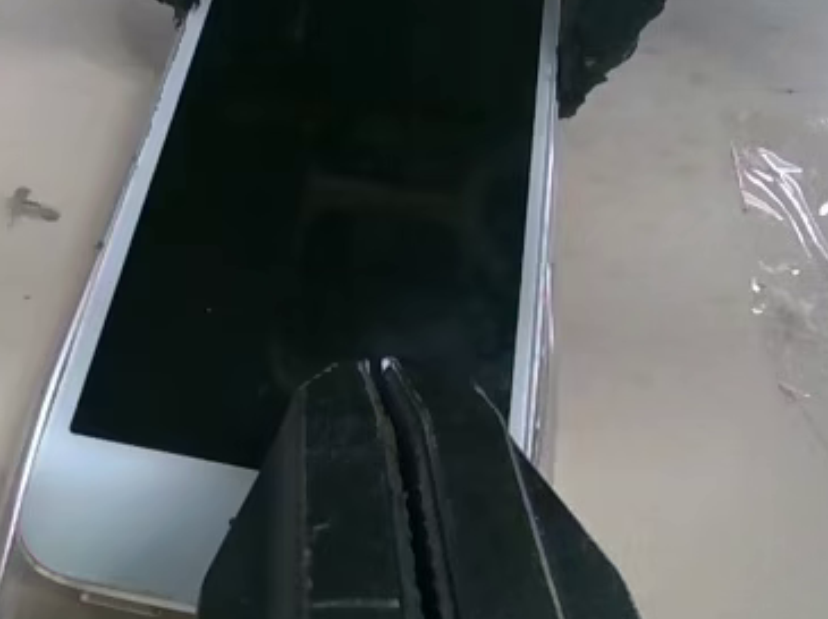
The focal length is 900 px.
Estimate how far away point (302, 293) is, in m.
0.112
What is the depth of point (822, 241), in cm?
12.7
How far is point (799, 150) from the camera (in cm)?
13.7
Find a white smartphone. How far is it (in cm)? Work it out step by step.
Position in the image: (336, 193)
Endpoints: (126, 191), (543, 337)
Size in the image = sqrt((543 - 126)^2 + (337 - 191)^2) = 442 px
Physical size ≈ 5.7 cm
Distance from the camera = focal length * physical size / size in the image = 900 * 5.7 / 442 = 11.6 cm
